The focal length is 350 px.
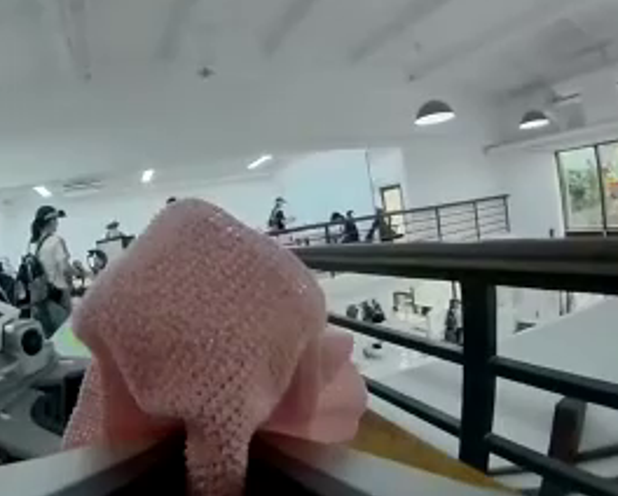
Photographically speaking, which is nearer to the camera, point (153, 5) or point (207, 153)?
point (153, 5)

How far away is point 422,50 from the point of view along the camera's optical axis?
15.871 ft

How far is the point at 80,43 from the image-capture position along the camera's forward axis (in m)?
2.889

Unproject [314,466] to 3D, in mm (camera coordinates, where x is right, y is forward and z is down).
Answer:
(3, 78, 52)

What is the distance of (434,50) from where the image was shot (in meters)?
4.875

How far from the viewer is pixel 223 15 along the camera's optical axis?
345.6 cm

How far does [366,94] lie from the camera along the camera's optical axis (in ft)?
17.133

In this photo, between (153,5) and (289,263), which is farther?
(153,5)

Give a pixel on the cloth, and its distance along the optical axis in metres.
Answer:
(209, 328), 0.091 metres

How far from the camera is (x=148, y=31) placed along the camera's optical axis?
3.270m

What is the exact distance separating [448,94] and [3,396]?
6.893 metres

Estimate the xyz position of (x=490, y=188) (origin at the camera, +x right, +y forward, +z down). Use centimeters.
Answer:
(343.9, 657.4, -111.1)

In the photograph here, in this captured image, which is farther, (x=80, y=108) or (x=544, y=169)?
(x=544, y=169)

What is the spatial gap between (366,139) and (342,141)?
414 mm

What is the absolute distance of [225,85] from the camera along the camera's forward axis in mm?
4293

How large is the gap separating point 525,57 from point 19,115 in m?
7.226

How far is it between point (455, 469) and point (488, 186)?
276.17 inches

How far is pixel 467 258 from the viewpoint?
0.665 metres
